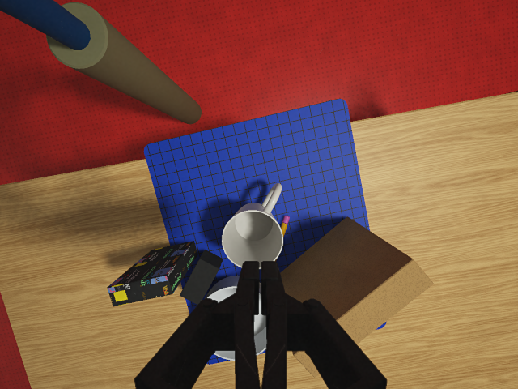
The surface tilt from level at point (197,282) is 0°.
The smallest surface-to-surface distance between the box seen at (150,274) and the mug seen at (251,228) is 0.065 m.
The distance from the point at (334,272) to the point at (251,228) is 0.157 m.
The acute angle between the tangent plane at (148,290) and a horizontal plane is 0°.
